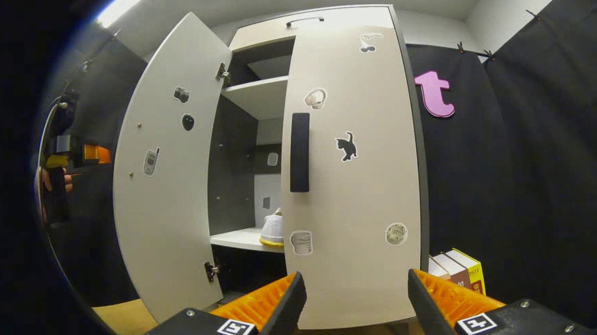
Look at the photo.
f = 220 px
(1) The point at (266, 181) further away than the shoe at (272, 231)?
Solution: yep
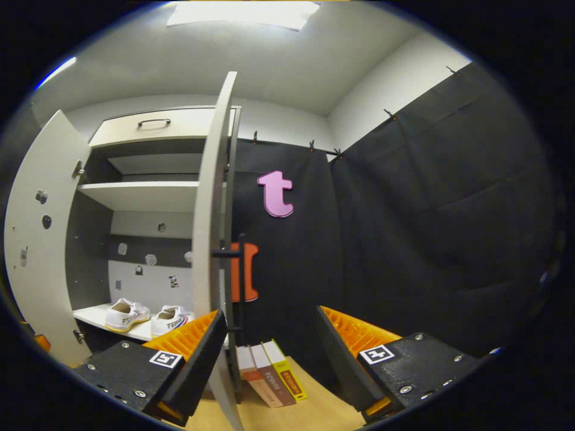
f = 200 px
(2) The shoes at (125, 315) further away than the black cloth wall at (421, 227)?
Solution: nope
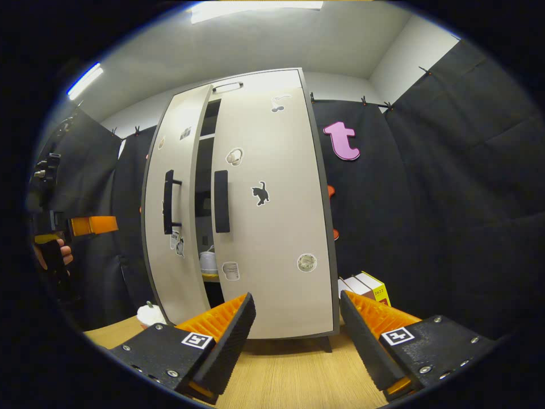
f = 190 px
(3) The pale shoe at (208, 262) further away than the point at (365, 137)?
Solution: nope
